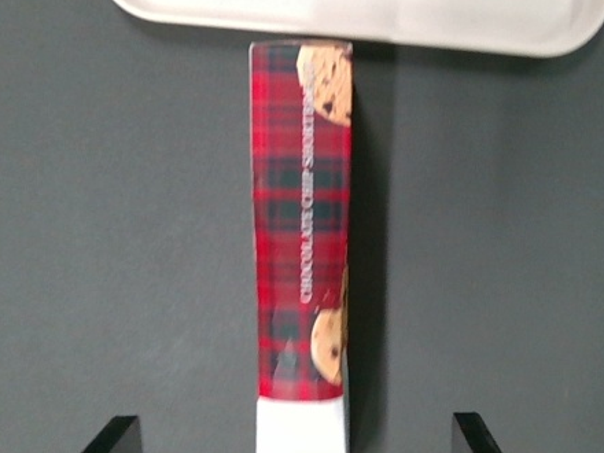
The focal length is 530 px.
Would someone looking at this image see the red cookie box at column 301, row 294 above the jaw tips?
Yes.
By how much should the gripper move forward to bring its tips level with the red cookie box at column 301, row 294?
About 5 cm.
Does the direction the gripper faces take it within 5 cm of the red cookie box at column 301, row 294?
Yes.
